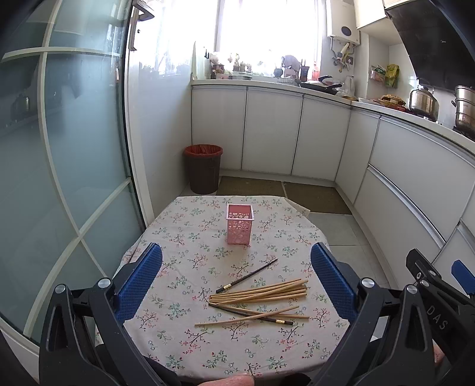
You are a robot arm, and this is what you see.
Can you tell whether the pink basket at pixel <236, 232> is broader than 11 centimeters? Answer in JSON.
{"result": false}
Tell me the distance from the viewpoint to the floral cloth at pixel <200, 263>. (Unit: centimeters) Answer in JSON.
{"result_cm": 47.3}
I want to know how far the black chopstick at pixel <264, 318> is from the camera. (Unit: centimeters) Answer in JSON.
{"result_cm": 33.7}
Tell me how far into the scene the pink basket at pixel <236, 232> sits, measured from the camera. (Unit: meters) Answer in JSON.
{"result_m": 0.520}
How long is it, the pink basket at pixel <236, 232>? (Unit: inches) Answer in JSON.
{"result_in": 4.7}
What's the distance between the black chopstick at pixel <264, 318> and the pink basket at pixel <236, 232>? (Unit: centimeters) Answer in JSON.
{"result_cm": 25.5}
